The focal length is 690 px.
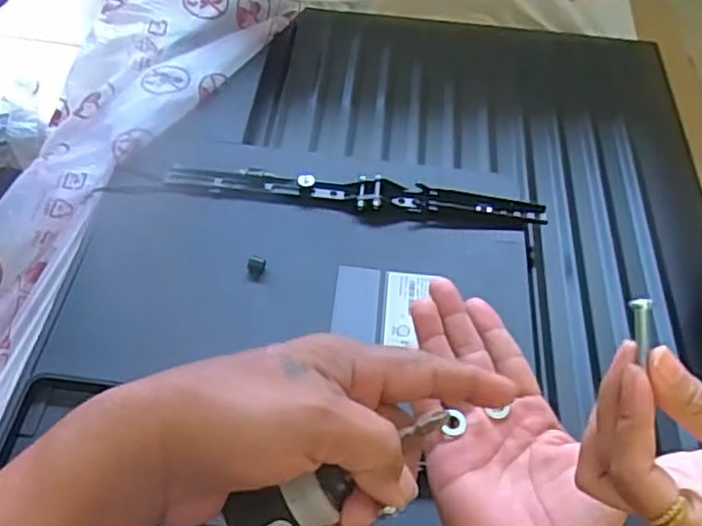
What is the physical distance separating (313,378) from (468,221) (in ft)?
1.699

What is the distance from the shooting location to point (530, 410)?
1.329 feet

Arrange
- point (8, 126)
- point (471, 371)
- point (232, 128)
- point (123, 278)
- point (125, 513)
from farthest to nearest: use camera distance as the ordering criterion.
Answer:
point (8, 126) → point (232, 128) → point (123, 278) → point (471, 371) → point (125, 513)

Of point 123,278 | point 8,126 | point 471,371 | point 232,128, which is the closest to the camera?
point 471,371

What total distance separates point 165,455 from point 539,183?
685mm

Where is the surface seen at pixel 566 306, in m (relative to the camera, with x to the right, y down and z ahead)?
(0.229, 0.047, 0.737)

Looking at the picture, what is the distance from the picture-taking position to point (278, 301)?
0.681 m

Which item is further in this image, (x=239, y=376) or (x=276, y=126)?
(x=276, y=126)

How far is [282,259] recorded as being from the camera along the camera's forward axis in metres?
0.704

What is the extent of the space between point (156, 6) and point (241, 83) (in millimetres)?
144

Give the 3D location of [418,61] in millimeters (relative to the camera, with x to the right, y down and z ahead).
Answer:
(94, -282, 970)

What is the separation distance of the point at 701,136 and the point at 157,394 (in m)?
0.957

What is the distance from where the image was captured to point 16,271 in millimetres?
686

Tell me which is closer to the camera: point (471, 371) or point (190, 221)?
point (471, 371)

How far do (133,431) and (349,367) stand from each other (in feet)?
0.297

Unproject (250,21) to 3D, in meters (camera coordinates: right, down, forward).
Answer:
(-0.134, -0.322, 0.923)

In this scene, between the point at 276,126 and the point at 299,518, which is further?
the point at 276,126

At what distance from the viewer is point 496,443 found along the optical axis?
394 millimetres

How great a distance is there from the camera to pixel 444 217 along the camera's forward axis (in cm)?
75.5

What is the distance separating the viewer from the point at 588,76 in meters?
0.995

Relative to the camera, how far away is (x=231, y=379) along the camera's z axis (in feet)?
0.864

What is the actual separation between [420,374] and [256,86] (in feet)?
2.063

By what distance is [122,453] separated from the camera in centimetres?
25.0
